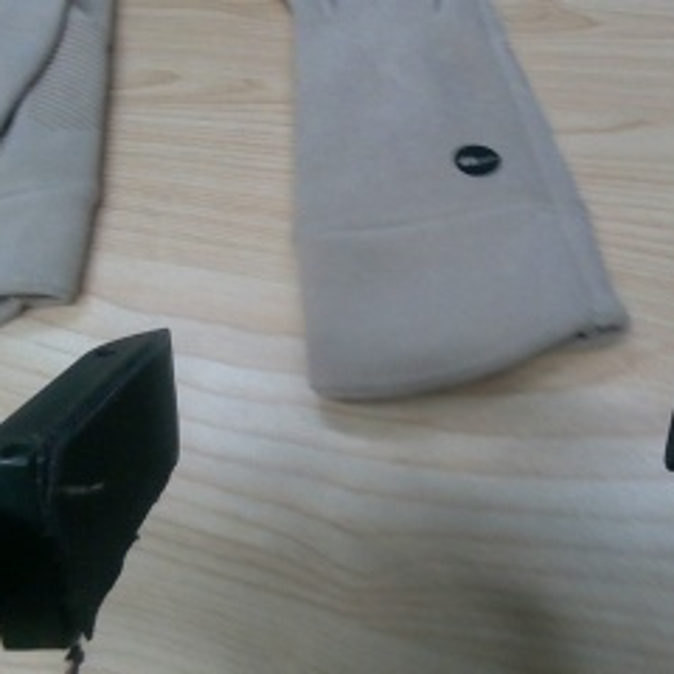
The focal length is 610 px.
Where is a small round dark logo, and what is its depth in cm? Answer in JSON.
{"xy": [476, 161], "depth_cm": 19.0}
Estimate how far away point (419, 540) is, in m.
0.141
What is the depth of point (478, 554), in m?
0.138
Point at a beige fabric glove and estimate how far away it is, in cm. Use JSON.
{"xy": [456, 273], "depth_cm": 16.8}
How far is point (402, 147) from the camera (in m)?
0.195
